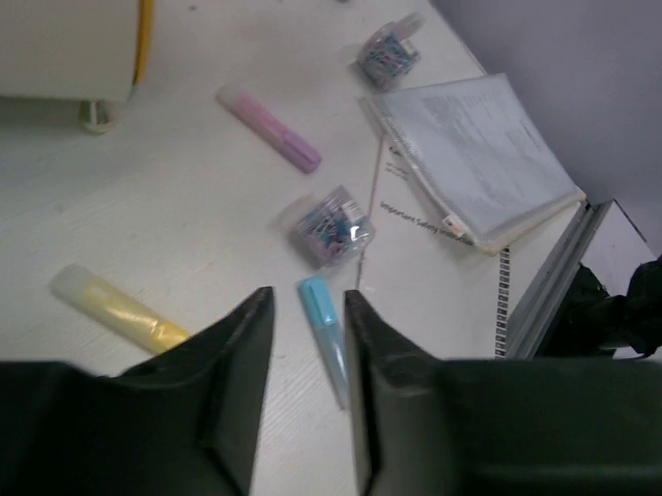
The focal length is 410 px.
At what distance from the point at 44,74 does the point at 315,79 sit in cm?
30.7

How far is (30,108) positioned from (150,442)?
0.35 metres

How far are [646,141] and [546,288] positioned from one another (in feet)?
0.99

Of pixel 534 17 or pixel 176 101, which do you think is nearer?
pixel 176 101

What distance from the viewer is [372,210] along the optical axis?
1.426 ft

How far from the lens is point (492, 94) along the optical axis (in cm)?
63.0

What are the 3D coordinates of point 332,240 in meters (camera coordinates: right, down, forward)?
(0.001, -0.006, 0.356)

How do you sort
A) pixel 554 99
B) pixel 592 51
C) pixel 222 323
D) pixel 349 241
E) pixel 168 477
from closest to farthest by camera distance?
pixel 168 477, pixel 222 323, pixel 349 241, pixel 592 51, pixel 554 99

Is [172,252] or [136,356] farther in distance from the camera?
[172,252]

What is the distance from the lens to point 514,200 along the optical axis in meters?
0.52

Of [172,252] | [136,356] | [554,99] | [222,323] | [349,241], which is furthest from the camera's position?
[554,99]

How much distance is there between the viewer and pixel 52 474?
0.04 m

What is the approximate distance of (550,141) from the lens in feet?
2.31

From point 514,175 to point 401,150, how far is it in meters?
0.19

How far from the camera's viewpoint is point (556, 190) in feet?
1.95

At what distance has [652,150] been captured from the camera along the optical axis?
2.058 feet

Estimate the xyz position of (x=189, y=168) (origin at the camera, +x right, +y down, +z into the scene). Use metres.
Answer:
(-0.125, -0.070, 0.354)

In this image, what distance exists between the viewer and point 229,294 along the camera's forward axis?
334 millimetres

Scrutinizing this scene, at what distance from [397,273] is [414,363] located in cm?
34.4

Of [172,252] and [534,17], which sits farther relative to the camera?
[534,17]

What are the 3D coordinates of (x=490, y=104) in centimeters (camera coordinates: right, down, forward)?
(24.2, -21.8, 62.0)

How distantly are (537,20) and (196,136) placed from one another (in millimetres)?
560

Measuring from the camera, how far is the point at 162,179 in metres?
0.34
